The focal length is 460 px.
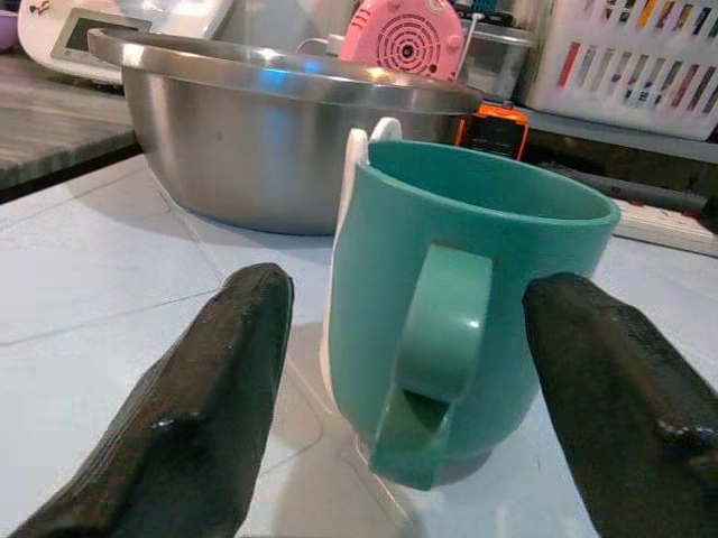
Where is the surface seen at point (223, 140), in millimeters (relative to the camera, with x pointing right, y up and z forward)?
(-78, 71, 262)

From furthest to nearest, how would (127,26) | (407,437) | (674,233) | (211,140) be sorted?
(127,26)
(674,233)
(211,140)
(407,437)

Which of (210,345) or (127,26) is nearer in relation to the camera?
(210,345)

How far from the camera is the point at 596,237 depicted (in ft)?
0.371

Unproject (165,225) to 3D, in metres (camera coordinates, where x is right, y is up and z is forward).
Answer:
(-0.123, 0.024, 0.289)

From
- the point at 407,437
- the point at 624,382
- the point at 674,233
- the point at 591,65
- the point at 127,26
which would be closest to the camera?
the point at 624,382

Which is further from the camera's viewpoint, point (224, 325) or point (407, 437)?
point (407, 437)

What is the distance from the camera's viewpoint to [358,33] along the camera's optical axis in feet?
1.584

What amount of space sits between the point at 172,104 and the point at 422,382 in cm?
23.6

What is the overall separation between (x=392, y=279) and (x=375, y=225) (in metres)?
0.015

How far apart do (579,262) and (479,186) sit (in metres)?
0.074

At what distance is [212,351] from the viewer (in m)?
0.065

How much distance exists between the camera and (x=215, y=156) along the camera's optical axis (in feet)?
0.888

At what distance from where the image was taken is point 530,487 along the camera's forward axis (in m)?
0.151

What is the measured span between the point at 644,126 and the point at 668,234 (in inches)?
7.38

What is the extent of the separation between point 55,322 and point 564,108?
21.17 inches

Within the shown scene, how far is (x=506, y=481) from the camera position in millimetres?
151

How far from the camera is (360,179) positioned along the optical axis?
0.126 meters

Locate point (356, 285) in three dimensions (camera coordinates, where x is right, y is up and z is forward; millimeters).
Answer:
(-1, -6, 131)

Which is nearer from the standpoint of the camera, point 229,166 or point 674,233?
point 229,166

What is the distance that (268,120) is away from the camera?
0.250 metres

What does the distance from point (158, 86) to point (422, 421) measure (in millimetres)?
243

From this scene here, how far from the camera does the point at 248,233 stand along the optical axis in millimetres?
298
